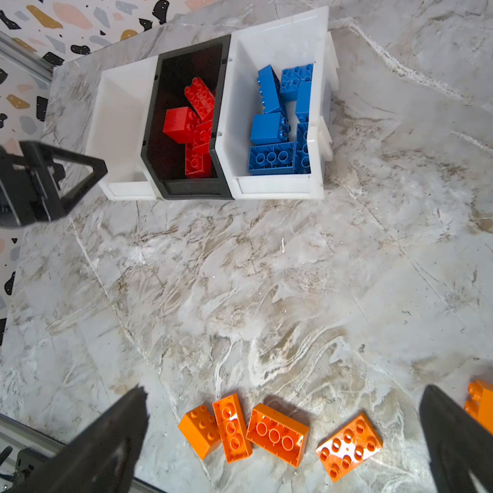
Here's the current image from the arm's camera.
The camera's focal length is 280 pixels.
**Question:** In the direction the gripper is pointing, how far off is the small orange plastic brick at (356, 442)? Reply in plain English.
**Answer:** 100 millimetres in the pointing direction.

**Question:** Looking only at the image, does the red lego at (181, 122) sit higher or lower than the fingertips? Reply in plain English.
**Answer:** In the image, the red lego at (181, 122) appears higher than the fingertips.

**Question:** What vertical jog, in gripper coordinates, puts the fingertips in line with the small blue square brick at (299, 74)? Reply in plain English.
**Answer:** Move the gripper 110 millimetres up.

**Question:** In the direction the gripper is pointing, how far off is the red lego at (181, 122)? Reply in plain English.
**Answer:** 343 millimetres in the pointing direction.

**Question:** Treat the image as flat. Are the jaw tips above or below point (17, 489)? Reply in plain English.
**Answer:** In the image, the jaw tips are above point (17, 489).

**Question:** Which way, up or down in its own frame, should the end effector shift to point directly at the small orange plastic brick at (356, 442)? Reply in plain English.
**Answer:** The gripper should go down.

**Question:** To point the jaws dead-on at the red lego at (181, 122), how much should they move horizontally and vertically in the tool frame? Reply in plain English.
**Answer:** The gripper should go 134 millimetres left and 57 millimetres up.

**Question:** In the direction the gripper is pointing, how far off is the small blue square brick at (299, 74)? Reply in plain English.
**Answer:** 346 millimetres in the pointing direction.

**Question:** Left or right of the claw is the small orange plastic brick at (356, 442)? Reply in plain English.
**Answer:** Right, as far as I can tell.

